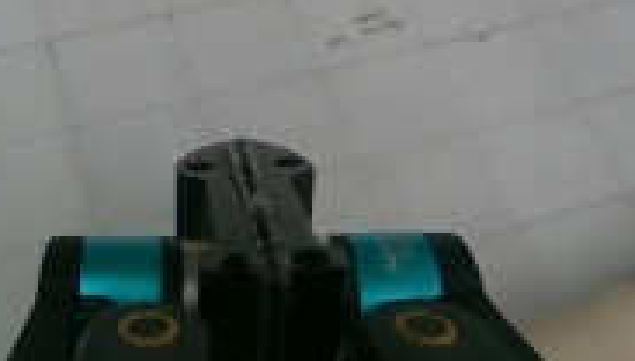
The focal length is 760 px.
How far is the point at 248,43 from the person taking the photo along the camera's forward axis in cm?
14.6

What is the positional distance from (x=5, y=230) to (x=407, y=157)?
7.3cm

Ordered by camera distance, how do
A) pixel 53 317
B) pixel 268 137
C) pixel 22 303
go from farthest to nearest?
pixel 268 137 → pixel 22 303 → pixel 53 317

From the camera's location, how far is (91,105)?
0.437 ft

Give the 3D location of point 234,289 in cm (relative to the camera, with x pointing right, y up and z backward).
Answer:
(-0.8, -1.0, -7.2)

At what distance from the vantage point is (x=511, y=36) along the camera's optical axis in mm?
161

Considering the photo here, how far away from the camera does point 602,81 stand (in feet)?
0.529

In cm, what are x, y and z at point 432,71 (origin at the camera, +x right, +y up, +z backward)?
(2.1, 2.1, -15.3)

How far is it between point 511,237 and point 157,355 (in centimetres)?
9.3

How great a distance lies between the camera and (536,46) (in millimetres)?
161

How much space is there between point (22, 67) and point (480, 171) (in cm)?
8.7

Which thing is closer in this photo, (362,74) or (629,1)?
(362,74)

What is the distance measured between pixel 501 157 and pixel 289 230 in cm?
8.0

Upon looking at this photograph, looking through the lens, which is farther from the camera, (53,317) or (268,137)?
(268,137)

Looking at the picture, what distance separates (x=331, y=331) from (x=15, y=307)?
0.214ft

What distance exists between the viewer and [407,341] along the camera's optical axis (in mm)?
67

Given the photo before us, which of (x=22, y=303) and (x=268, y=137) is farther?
(x=268, y=137)

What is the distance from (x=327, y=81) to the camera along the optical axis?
0.482ft

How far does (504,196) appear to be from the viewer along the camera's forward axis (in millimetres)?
146

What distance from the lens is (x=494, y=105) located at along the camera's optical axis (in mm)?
153

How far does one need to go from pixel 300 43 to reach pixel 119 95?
0.121 feet

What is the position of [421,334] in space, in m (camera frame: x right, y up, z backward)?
(0.008, -0.013, -0.068)

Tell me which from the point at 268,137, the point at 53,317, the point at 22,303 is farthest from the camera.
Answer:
the point at 268,137
